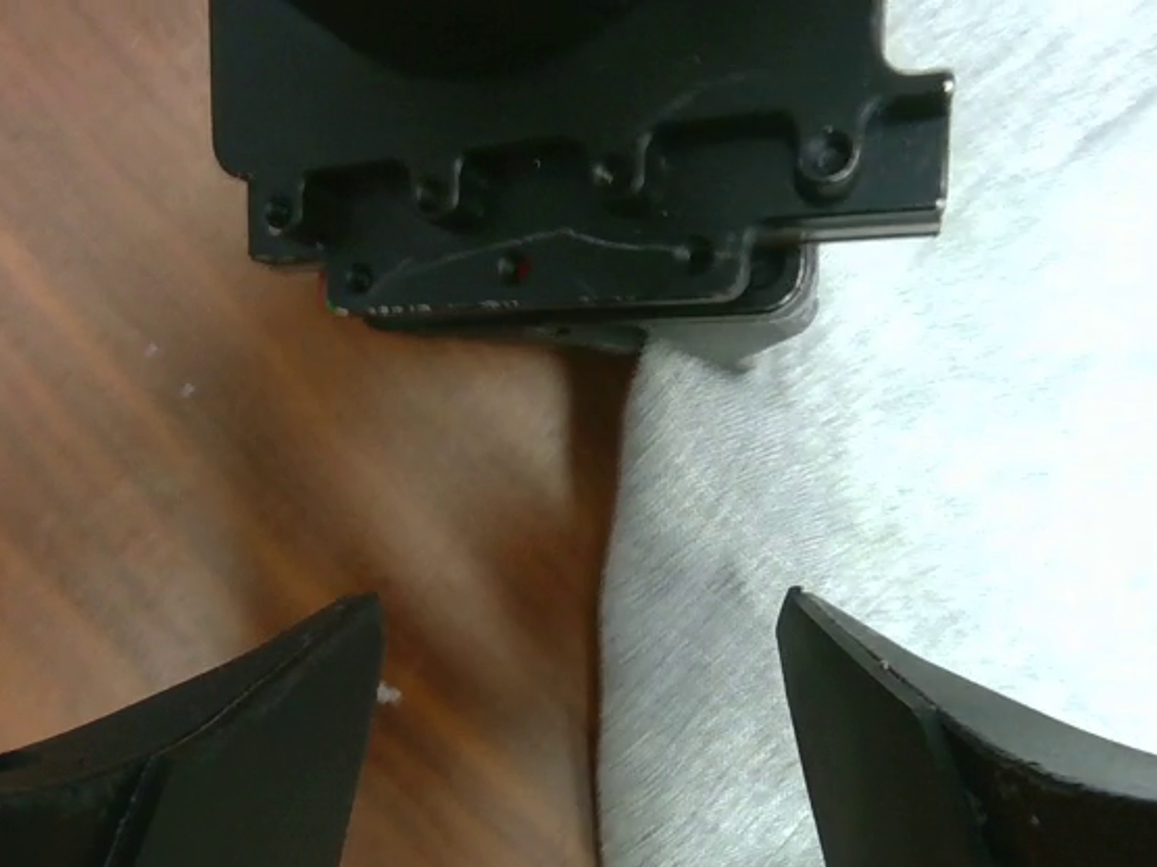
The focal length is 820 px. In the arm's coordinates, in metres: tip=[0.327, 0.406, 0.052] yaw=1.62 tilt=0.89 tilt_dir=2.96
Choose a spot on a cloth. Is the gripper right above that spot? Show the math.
Cloth: pixel (982, 457)
Going straight down, the gripper lands at: (537, 590)
Offset right in the picture ~ 0.116 m
Offset up in the picture ~ 0.030 m
Picture right, in the arm's axes = (cos(yaw), sin(yaw)) = (cos(1.62), sin(1.62)) = (-0.049, 0.999)
Picture up, in the arm's axes = (-sin(yaw), cos(yaw)) = (-0.999, -0.049)
Move = offset right * picture right + offset up * picture up = 0.116 * (-0.049, 0.999) + 0.030 * (-0.999, -0.049) = (-0.036, 0.114) m
Goal = tip + move = (0.327, 0.406) + (-0.036, 0.114) = (0.291, 0.520) m
Length of the move = sqrt((-0.036)**2 + 0.114**2) = 0.120 m
Lined up (within 0.02 m)? 0.120 >= 0.02, so no
